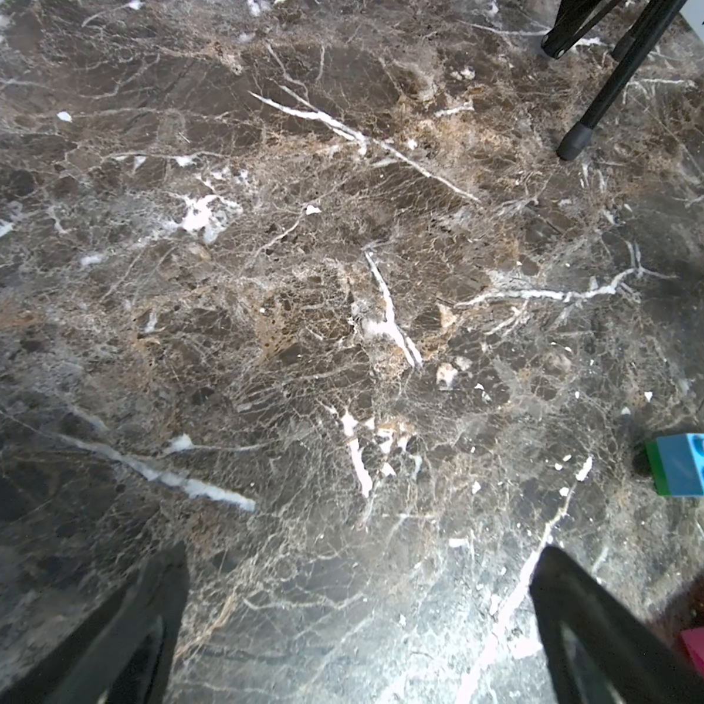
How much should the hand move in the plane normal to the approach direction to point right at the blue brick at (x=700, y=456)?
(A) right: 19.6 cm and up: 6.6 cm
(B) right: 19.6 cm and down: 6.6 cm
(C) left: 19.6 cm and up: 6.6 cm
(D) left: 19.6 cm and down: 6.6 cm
(B)
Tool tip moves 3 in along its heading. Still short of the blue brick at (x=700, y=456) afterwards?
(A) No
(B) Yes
(B)
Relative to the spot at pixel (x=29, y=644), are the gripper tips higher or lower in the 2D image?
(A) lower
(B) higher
(B)
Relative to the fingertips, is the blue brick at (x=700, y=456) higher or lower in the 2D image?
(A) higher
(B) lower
(A)
